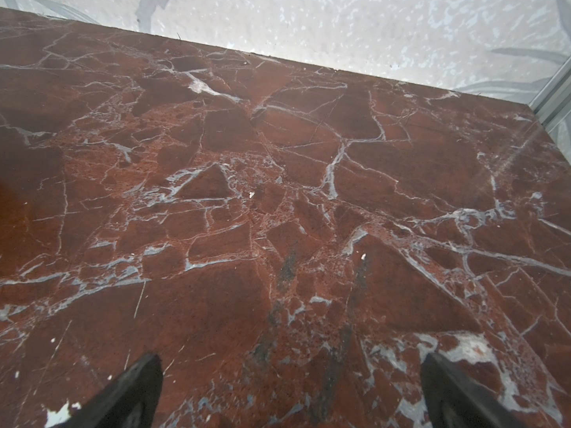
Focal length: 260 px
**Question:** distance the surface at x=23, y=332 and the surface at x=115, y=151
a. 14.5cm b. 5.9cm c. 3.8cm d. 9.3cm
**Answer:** a. 14.5cm

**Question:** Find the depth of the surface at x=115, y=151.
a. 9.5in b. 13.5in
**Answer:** a. 9.5in

